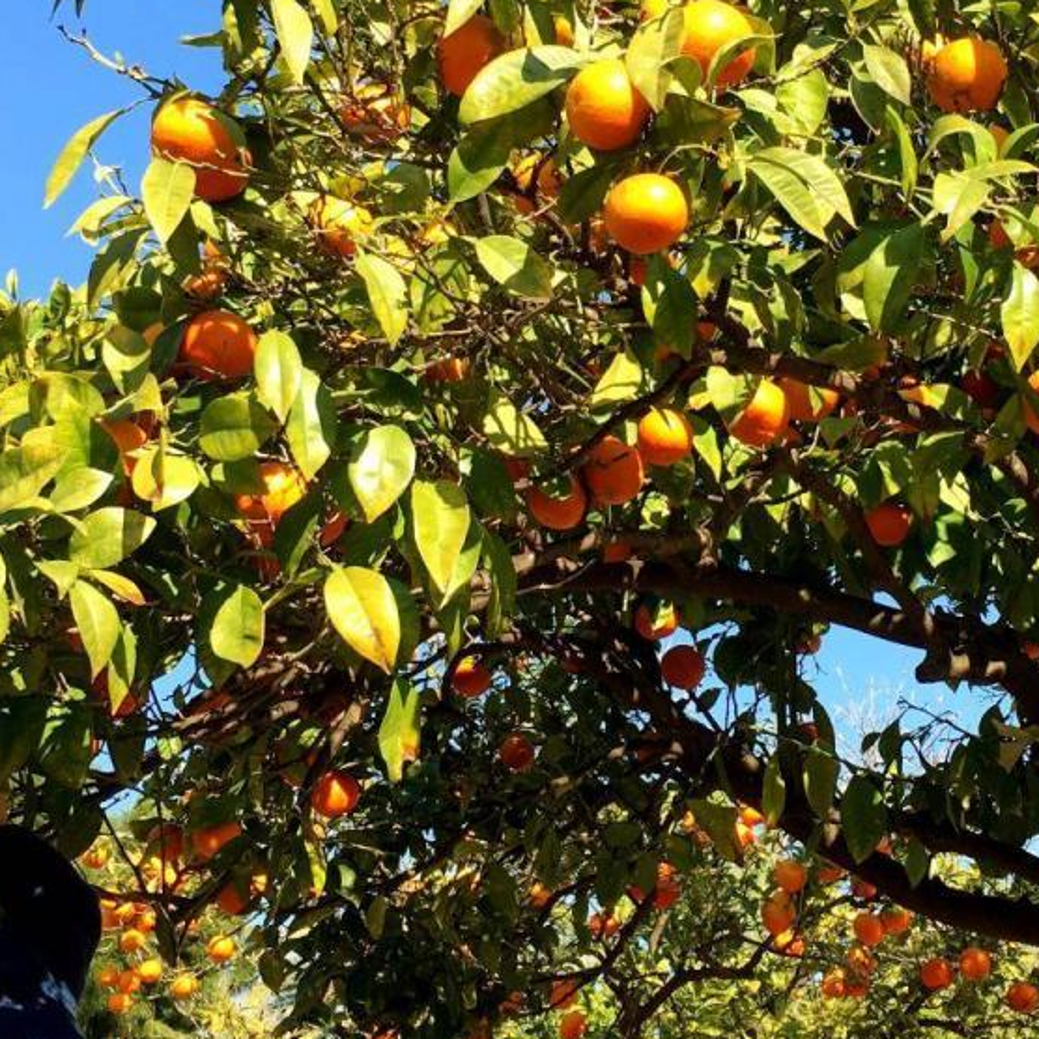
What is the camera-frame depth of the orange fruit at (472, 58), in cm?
182.7
